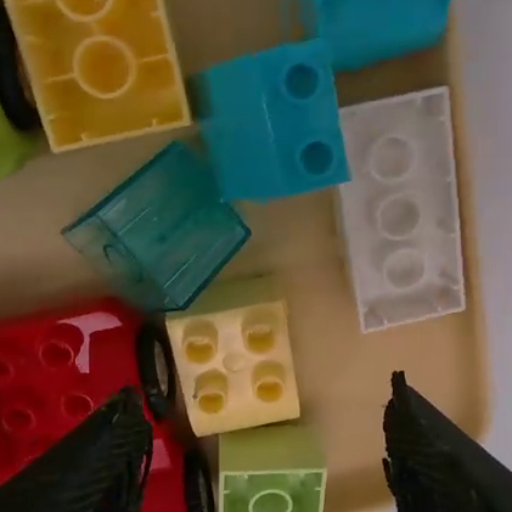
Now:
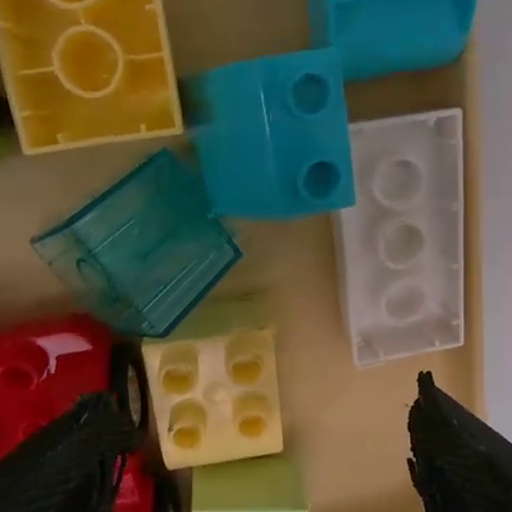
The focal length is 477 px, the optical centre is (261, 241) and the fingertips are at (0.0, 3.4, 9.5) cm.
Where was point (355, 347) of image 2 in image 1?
[361, 316]
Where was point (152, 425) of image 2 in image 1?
[179, 396]
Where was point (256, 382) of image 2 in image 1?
[271, 351]
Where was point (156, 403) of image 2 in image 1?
[181, 373]
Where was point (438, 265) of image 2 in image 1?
[435, 235]
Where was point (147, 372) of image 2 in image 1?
[172, 345]
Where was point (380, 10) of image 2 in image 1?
[362, 1]
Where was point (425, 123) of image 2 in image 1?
[412, 103]
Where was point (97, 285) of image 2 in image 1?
[123, 268]
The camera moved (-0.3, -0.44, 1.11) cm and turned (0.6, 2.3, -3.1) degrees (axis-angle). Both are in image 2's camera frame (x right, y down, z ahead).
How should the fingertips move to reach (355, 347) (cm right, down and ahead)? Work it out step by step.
Same point in image 1: (361, 316)
Lens distortion: small
Corrected for the turn = (361, 316) rotated by (-0.6, -2.3, 3.1) degrees = (337, 325)
Parallax in y = 325 - 347 = -22 px
Pixels from centre = 325 - 241 = 84 px
Depth = (focal length * move down - pixels from centre * move ahead) / parallax = (477 * (-0.44) - 84 * 1.11) / (-22) = (-209.88 - 93.24) / (-22) = -303.12 / (-22) = 13.8 cm
Right of the camera = (x - centre x) * depth / focal length = (355 - 261) * 13.8 / 477 = 2.7 cm
Down from the camera = (y - centre y) * depth / focal length = (347 - 241) * 13.8 / 477 = 3.1 cm
Offset = (right, down, depth) - fingertips = (2.7, 3.1, 13.8) - (0.0, 3.4, 9.5) = (2.7, -0.3, 4.3) cm
If I closed now, would that point be between the fingertips? no
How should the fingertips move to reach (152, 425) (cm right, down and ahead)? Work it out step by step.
Same point in image 1: (179, 396)
Lens distortion: small
Corrected for the turn = (179, 396) rotated by (-0.6, -2.3, 3.1) degrees = (150, 398)
Parallax in y = 398 - 425 = -27 px
Pixels from centre = 398 - 241 = 157 px
Depth = (focal length * move down - pixels from centre * move ahead) / parallax = (477 * (-0.44) - 157 * 1.11) / (-27) = (-209.88 - 174.27) / (-27) = -384.15 / (-27) = 14.2 cm
Right of the camera = (x - centre x) * depth / focal length = (152 - 261) * 14.2 / 477 = -3.2 cm
Down from the camera = (y - centre y) * depth / focal length = (425 - 241) * 14.2 / 477 = 5.5 cm
Offset = (right, down, depth) - fingertips = (-3.2, 5.5, 14.2) - (0.0, 3.4, 9.5) = (-3.2, 2.1, 4.7) cm
If I closed now, would that point be between the fingertips? no
